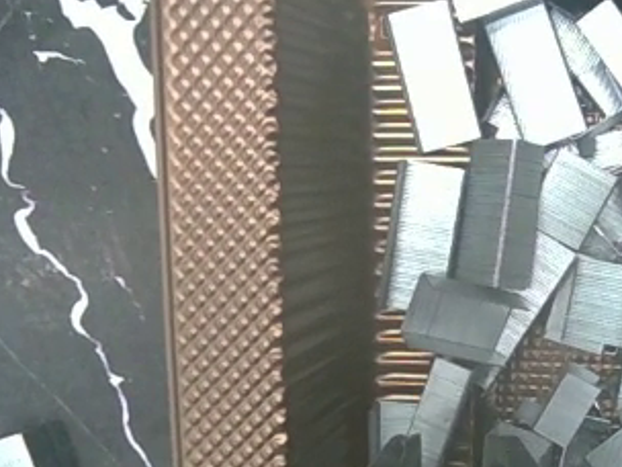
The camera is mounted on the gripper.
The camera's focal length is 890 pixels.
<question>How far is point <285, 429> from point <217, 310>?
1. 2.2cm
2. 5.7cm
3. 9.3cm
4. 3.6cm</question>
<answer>1</answer>
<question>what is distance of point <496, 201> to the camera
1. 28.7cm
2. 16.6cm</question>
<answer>2</answer>
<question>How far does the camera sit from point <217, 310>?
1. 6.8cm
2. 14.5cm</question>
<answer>2</answer>
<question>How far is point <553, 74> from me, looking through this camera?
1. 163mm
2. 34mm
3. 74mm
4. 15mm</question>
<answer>1</answer>
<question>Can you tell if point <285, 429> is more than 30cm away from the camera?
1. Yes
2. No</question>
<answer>2</answer>
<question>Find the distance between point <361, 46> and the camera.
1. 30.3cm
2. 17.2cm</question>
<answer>2</answer>
